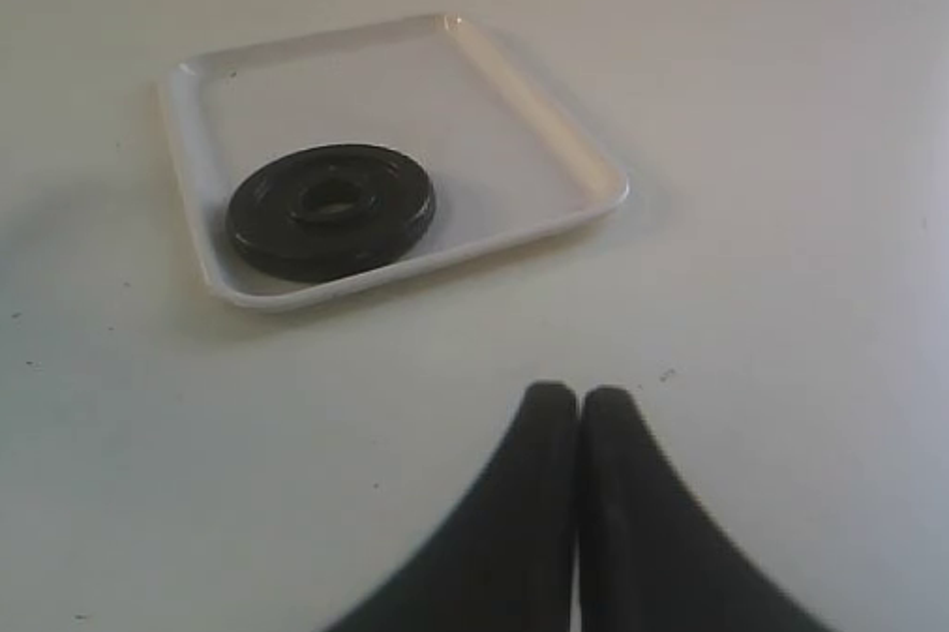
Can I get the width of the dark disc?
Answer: For the dark disc, the width is 92 millimetres.
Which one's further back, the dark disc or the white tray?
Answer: Checking the dark disc against the white tray, the farther from the camera turns out to be the white tray.
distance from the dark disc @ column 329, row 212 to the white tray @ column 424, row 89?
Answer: The Euclidean distance from the dark disc @ column 329, row 212 to the white tray @ column 424, row 89 measures 151 millimetres.
